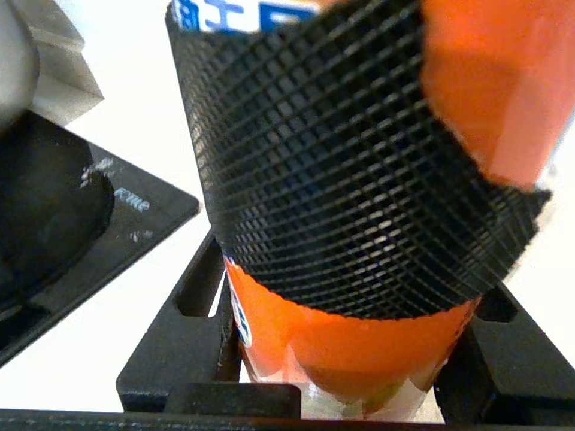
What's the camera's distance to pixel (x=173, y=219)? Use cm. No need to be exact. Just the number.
23
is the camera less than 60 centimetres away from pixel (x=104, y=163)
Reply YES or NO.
YES.
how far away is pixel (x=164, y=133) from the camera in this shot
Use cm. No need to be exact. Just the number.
30
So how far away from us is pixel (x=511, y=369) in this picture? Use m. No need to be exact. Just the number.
0.09
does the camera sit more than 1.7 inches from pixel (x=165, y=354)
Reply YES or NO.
YES.
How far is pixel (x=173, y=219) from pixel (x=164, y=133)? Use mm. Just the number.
104
